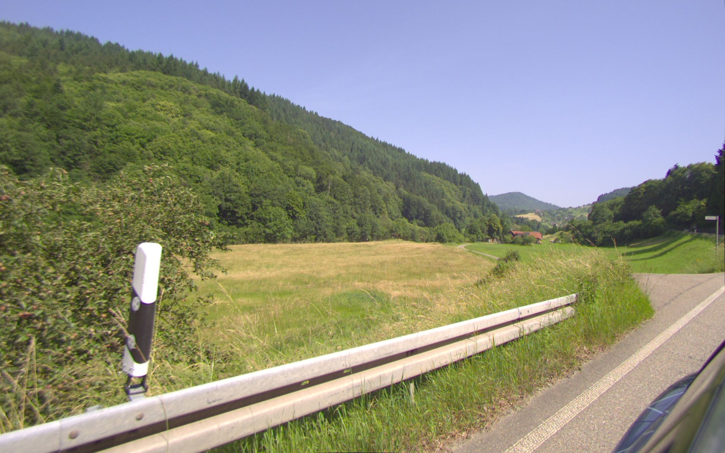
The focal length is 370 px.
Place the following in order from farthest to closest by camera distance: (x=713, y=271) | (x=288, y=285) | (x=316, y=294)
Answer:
1. (x=288, y=285)
2. (x=316, y=294)
3. (x=713, y=271)

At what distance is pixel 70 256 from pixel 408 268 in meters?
65.9

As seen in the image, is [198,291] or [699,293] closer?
[699,293]

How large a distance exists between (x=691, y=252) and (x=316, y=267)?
6678 centimetres

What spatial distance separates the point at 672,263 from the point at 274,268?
6732 cm

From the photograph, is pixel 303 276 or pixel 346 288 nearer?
pixel 346 288

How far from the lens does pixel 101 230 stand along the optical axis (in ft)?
15.6

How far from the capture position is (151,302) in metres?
33.0

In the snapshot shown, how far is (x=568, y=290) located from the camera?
7.19 meters

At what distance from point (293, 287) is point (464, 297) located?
65.5 ft

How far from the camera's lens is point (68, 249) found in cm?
540

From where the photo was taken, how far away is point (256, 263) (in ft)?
233

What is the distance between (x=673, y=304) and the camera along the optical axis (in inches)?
289

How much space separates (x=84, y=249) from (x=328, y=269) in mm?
55581

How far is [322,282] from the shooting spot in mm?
50062

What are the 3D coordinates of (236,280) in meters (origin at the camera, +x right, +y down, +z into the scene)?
(-14.89, 6.89, 46.18)

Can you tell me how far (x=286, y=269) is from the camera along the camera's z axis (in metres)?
58.5

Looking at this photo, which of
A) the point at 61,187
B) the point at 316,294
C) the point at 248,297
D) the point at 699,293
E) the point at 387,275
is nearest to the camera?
the point at 61,187

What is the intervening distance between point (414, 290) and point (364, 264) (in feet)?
78.9

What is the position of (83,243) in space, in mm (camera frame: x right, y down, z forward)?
(-3552, 262, 4850)

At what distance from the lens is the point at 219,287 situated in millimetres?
42453

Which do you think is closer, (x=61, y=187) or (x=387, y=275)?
(x=61, y=187)

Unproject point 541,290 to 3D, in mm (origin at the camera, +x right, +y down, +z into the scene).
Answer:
(3965, 1414, 8079)
